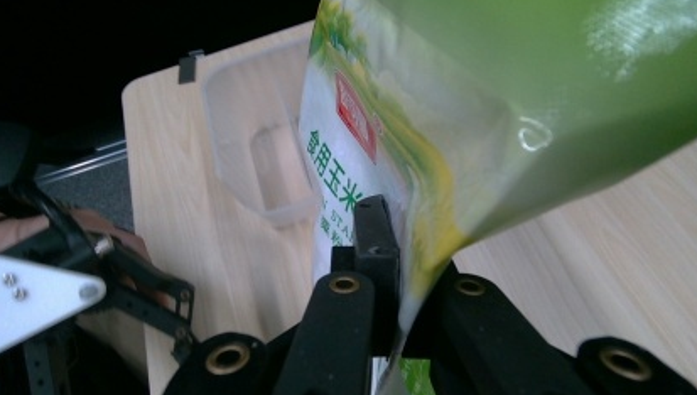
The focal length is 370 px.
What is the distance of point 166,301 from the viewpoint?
232mm

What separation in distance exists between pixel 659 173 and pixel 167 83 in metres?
0.558

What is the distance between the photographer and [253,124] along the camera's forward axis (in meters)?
0.405

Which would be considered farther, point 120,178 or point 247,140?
point 120,178

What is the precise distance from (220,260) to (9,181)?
21.4 cm

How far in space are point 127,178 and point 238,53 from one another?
2.937 ft

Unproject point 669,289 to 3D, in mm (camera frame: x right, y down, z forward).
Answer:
(270, 78, 307)

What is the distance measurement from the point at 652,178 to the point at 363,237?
0.400m

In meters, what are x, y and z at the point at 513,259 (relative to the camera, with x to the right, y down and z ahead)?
(0.149, 0.056, 0.330)

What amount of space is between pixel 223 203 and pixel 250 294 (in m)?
0.102

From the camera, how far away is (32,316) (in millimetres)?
175

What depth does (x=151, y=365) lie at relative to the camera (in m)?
0.310

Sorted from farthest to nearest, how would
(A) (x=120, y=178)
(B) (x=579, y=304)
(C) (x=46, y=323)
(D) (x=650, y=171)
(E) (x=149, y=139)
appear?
(A) (x=120, y=178)
(E) (x=149, y=139)
(D) (x=650, y=171)
(B) (x=579, y=304)
(C) (x=46, y=323)

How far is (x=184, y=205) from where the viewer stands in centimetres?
38.3

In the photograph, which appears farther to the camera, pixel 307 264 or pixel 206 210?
pixel 206 210

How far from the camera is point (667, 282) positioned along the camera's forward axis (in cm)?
31.0

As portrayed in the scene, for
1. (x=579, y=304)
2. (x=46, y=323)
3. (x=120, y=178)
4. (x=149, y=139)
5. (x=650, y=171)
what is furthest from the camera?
(x=120, y=178)

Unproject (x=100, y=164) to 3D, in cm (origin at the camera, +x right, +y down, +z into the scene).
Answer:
(-81.3, -10.8, 119.5)

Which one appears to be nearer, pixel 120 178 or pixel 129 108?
pixel 129 108

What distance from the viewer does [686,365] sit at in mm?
281

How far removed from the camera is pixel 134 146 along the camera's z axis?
424mm

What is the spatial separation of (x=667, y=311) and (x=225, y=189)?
1.359ft

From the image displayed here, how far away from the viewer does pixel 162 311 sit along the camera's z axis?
221mm
